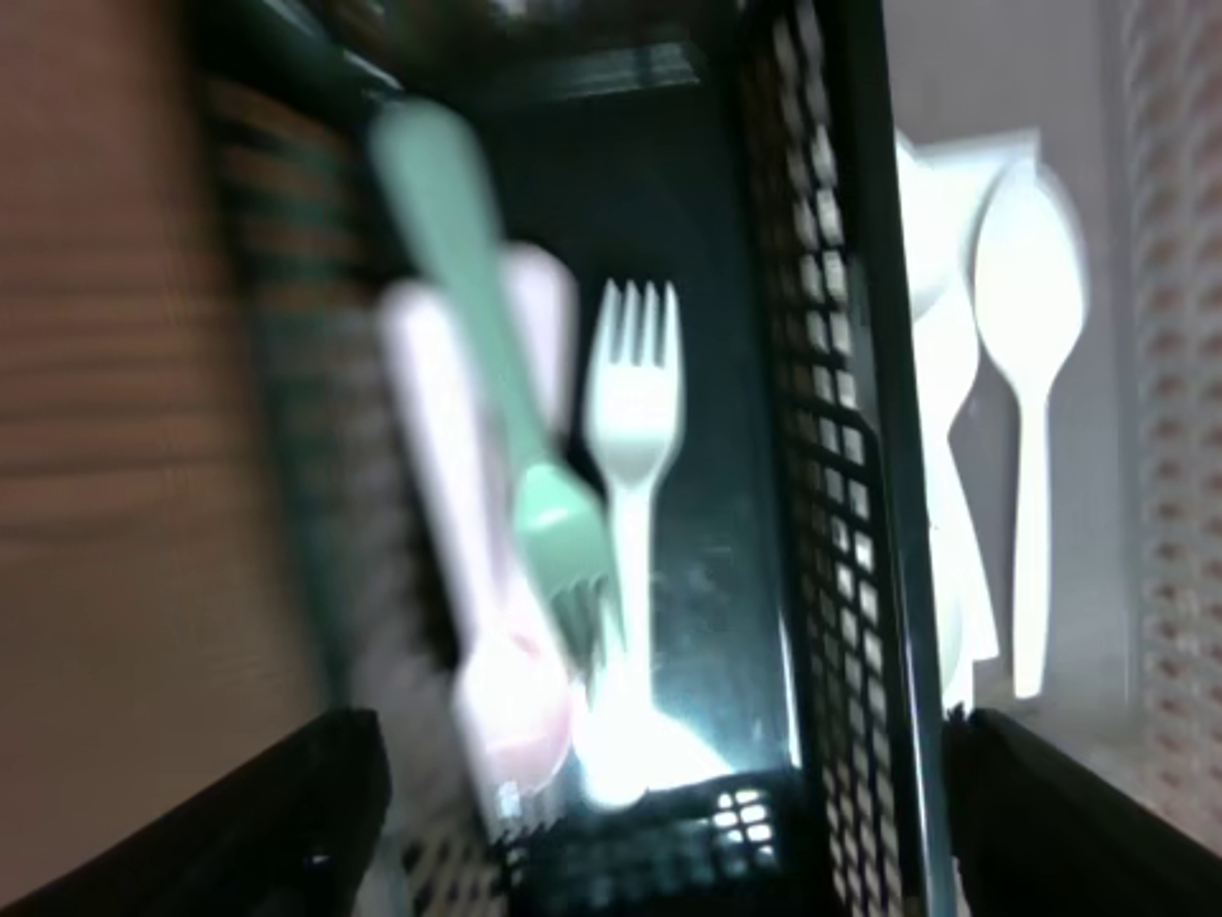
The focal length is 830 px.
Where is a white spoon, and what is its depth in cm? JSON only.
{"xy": [1032, 255], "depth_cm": 24.4}
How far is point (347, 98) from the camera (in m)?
0.20
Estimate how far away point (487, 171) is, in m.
0.22
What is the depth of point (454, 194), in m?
0.21
